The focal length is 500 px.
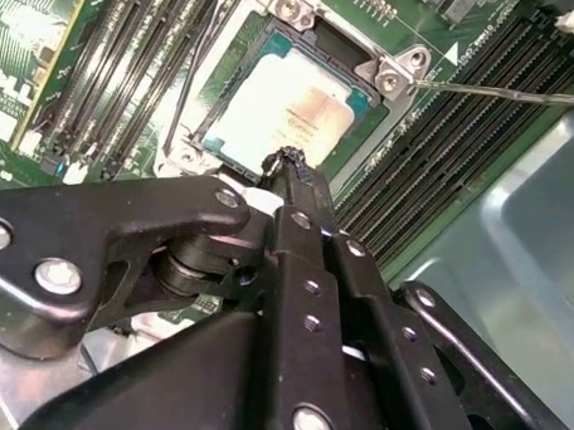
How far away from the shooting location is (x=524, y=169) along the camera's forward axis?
214 millimetres

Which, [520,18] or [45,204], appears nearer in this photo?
[45,204]

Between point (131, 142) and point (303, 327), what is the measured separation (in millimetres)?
144

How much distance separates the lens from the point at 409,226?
227mm

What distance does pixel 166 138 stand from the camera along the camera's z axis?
20.0 centimetres

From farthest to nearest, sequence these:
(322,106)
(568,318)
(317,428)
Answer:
(322,106)
(568,318)
(317,428)

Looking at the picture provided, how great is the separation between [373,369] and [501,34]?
0.144 meters

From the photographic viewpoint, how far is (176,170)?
20.4 cm

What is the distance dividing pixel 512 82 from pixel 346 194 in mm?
77

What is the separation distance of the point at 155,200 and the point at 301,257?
0.033 m

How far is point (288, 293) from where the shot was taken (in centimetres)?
8.9

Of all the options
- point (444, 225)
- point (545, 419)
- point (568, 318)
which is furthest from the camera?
point (444, 225)

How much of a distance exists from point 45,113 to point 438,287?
173mm

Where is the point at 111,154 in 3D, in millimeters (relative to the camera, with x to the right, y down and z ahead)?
(-72, -25, 201)

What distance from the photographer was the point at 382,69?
0.189 m

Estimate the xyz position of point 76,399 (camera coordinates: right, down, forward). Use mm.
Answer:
(-26, 23, 60)

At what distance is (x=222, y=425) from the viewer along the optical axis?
0.067 metres

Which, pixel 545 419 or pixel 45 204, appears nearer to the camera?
pixel 45 204

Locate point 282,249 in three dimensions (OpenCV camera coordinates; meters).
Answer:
(-0.001, 0.007, 0.107)

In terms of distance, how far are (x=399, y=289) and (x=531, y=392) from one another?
36 mm

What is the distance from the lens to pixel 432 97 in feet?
0.651

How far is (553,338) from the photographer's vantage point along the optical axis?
0.161 metres

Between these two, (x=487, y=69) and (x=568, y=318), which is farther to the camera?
(x=487, y=69)
